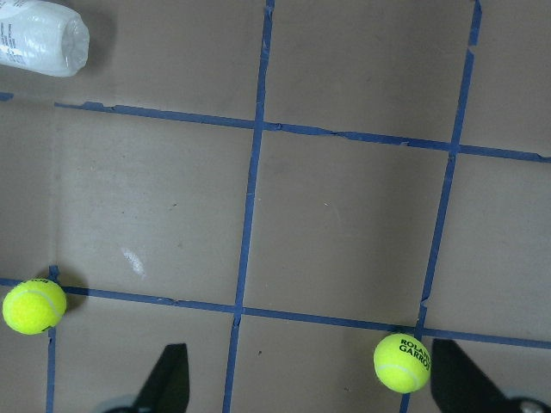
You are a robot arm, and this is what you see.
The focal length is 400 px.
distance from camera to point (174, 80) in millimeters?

477mm

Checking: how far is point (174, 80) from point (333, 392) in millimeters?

455mm

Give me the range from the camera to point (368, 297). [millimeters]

515mm

